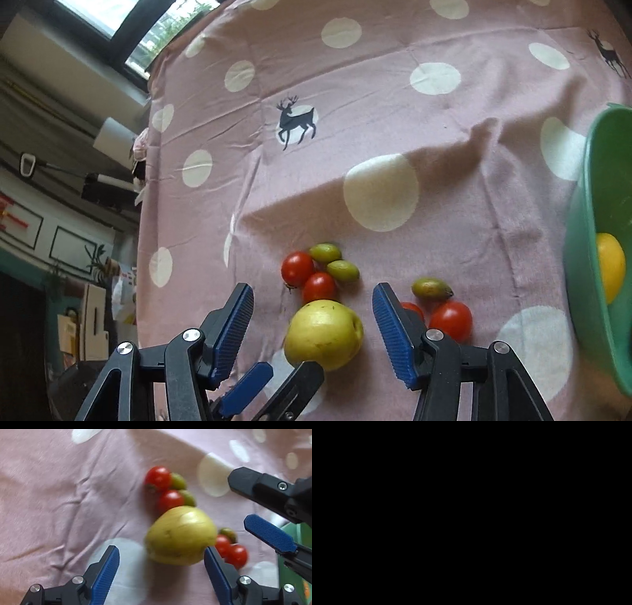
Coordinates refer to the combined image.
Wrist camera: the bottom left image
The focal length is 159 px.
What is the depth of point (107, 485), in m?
0.143
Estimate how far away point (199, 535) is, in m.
0.126
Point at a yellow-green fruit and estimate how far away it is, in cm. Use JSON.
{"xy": [181, 535], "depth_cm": 12.3}
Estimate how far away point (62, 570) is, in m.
0.092
